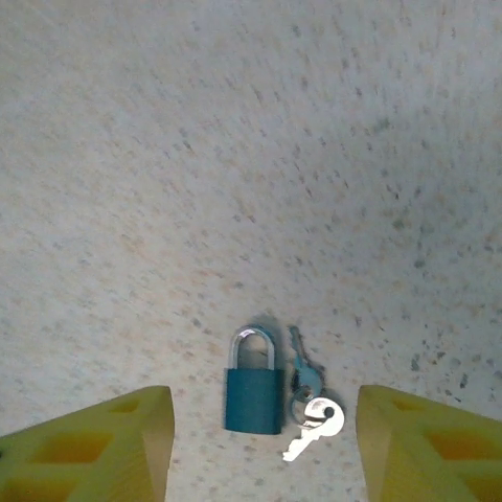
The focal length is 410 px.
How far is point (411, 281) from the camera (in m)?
0.153
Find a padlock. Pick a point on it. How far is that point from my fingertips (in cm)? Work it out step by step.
Where the fingertips would meet: pixel (264, 407), depth ≈ 9.3 cm
Padlock: pixel (253, 389), depth ≈ 16.1 cm
Ahead = object depth - fingertip depth = 16.1 - 9.3 = 6.8 cm
Right of the fingertips ≈ -0.3 cm
Down from the fingertips ≈ 1.8 cm
Straight-line distance = sqrt(ahead^2 + right^2 + down^2) = sqrt(6.8^2 + (-0.3)^2 + 1.8^2) = 7.0 cm
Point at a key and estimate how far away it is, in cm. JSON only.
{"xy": [325, 415], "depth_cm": 15.6}
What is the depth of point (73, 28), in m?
0.306
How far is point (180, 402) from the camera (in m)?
0.188
